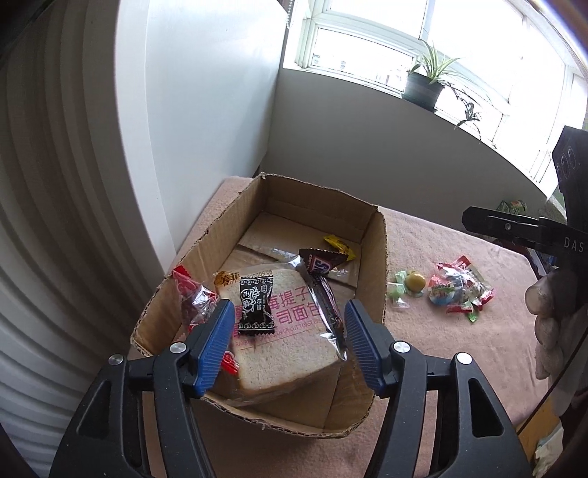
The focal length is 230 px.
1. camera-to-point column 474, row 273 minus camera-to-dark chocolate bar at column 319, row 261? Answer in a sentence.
How much farther point column 474, row 273 is than the dark chocolate bar at column 319, row 261 from the camera: 10.4 centimeters.
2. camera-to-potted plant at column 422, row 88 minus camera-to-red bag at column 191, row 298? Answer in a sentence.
How much farther the potted plant at column 422, row 88 is than the red bag at column 191, row 298 from the camera: 37.8 centimeters.
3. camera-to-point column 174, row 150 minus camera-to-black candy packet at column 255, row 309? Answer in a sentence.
How much farther point column 174, row 150 is than the black candy packet at column 255, row 309 from the camera: 3.6 centimeters.
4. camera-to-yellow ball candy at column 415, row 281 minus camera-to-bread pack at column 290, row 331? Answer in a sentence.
How much farther the yellow ball candy at column 415, row 281 is than the bread pack at column 290, row 331 from the camera: 10.0 centimeters.
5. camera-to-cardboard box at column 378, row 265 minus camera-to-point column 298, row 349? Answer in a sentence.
How much farther the cardboard box at column 378, row 265 is than point column 298, row 349 from the camera: 6.4 centimeters.
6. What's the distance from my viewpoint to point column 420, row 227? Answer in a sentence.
The distance between the camera and point column 420, row 227 comes out to 37.3 centimeters.
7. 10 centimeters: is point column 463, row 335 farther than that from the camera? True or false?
True.
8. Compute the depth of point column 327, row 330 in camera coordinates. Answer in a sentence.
Point column 327, row 330 is at a depth of 17.0 centimeters.
